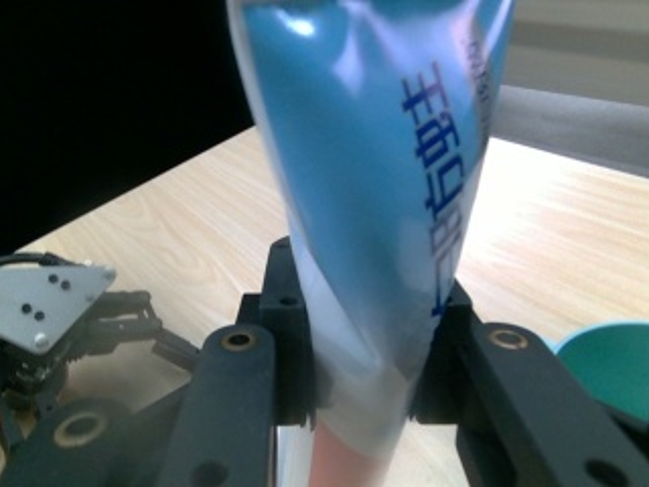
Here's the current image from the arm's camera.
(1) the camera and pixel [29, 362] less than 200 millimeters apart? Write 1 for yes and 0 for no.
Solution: 0
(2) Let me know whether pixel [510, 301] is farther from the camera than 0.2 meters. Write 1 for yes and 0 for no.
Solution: 1
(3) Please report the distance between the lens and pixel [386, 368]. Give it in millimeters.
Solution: Around 74 millimeters
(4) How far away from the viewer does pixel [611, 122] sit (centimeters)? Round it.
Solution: Around 141 centimeters
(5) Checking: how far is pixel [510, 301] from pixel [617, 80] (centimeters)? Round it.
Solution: Around 130 centimeters
